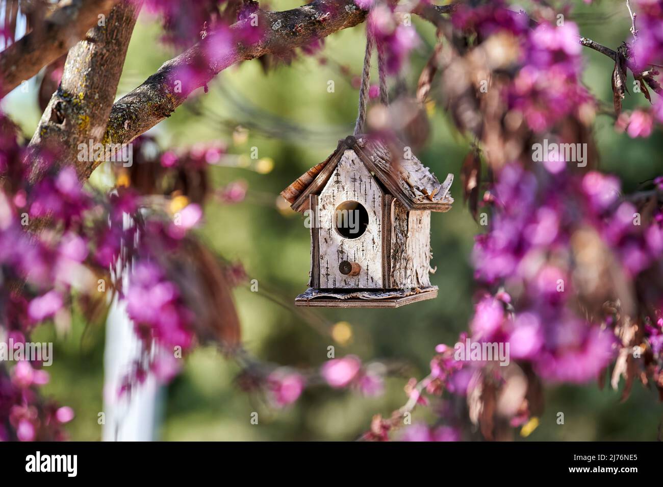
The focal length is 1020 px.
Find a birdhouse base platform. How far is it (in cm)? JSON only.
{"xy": [363, 298], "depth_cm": 99.0}
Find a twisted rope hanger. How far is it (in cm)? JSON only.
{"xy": [367, 81], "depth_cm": 95.7}
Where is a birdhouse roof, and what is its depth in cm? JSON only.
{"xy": [384, 170], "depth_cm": 101.5}
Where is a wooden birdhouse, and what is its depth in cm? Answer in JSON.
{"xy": [368, 225], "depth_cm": 103.2}
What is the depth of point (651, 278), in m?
0.981
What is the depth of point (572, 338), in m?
0.811
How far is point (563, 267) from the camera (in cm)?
80.1
